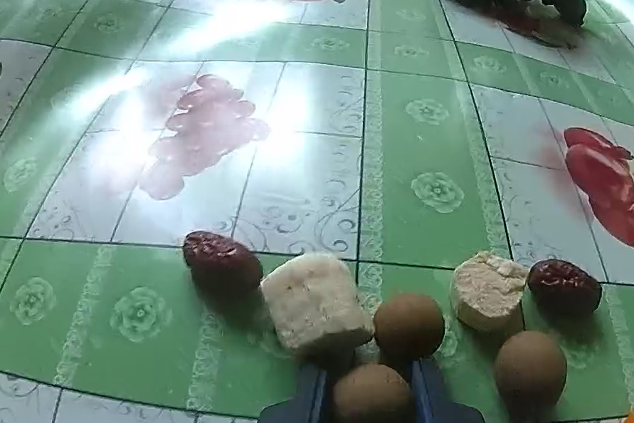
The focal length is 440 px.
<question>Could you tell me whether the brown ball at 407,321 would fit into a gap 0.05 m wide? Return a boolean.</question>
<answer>True</answer>
